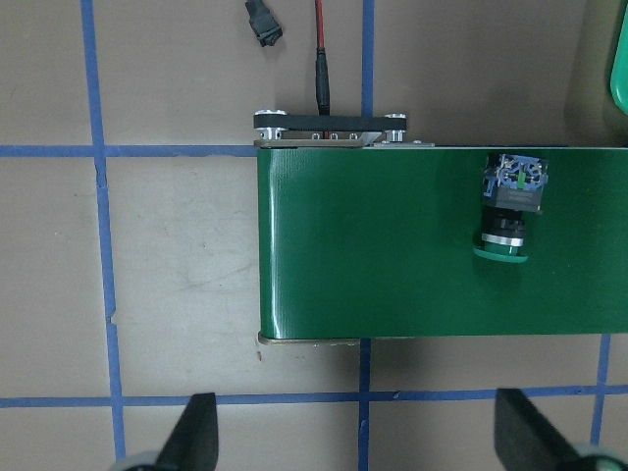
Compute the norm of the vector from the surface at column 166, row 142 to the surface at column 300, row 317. ~0.195 metres
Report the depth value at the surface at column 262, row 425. Roughly 0.450 metres from the viewpoint.
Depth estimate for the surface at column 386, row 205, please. It's roughly 0.348 metres from the lens.
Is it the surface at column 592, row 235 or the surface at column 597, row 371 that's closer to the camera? The surface at column 592, row 235 is closer.
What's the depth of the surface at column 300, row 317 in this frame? Somewhere near 0.358 metres.
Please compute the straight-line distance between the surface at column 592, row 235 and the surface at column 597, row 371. ~0.177 metres
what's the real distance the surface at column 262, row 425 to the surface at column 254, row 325 About 0.104 metres, straight-line.
